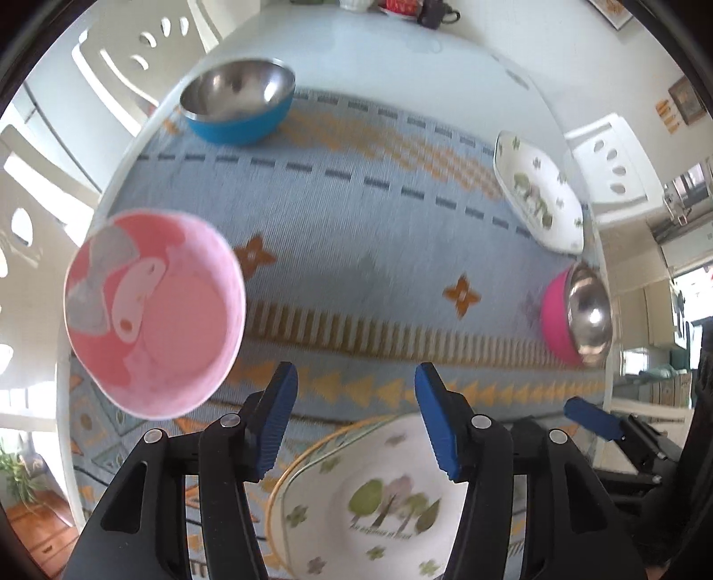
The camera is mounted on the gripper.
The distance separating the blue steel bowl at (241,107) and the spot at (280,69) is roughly 2.3in.
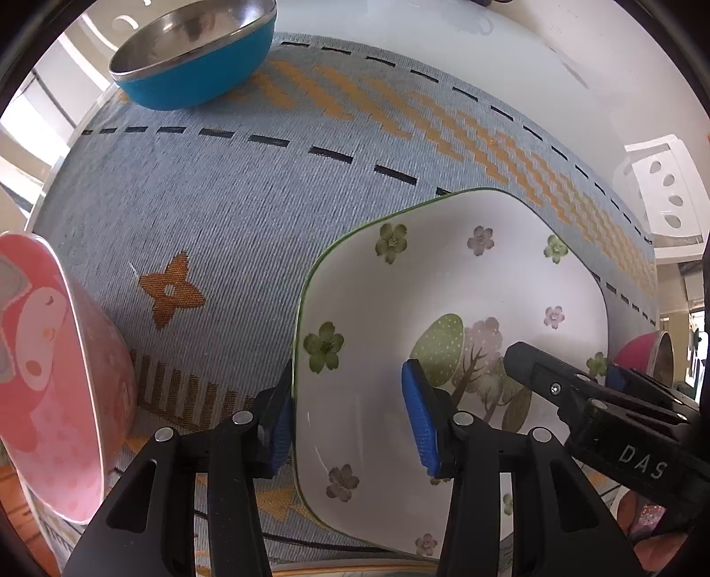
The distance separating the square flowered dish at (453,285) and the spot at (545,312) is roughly 2.7in.
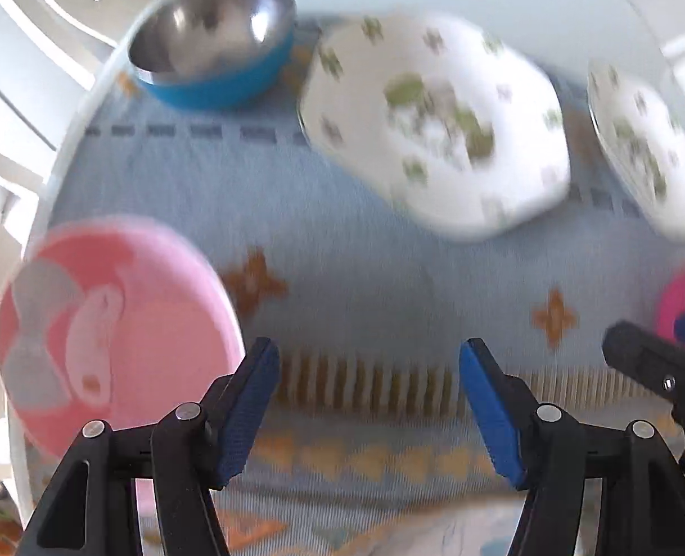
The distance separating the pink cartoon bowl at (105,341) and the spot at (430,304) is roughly 8.4in.
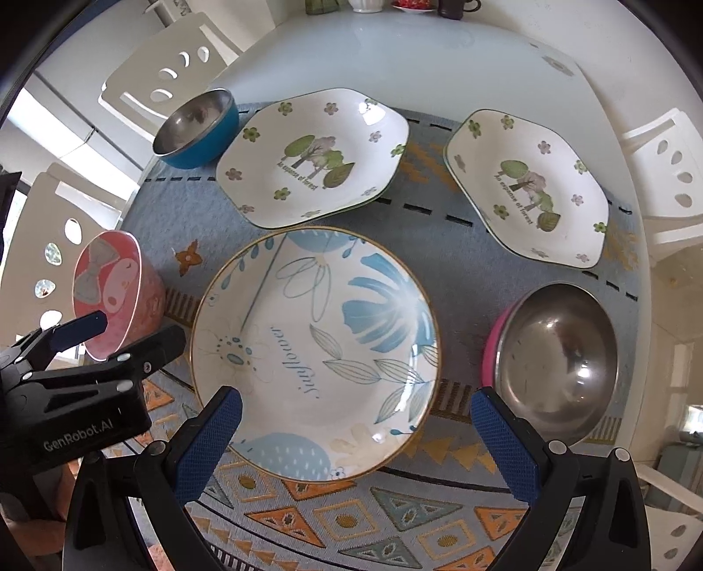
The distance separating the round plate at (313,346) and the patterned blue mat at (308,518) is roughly 6.4in.
